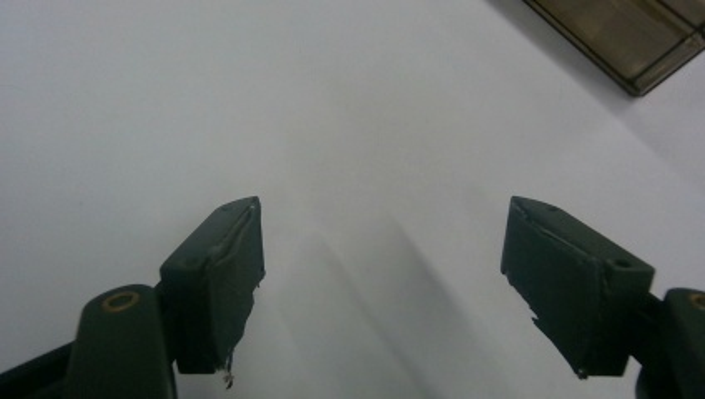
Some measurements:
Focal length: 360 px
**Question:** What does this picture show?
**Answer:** Two dark gripper fingers are held apart over a plain, pale surface, with part of a brownish, see-through object in the top right corner.

**Question:** How much extra distance from the camera does point column 526, row 60 have compared with point column 384, row 285 in meters?
**Answer:** 0.059m

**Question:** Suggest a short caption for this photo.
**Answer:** Open gripper above a pale surface

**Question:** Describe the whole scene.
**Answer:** A gripper's two dark, worn-looking fingers reach in from the lower left and lower right, with nothing between them. Below them is a smooth, whitish surface with soft shadows. A brownish, translucent object with straight edges is partly visible in the top right corner.

**Question:** Is the point at column 632, row 32 less than 0.3m out from the lens? (Y/N)
**Answer:** Y

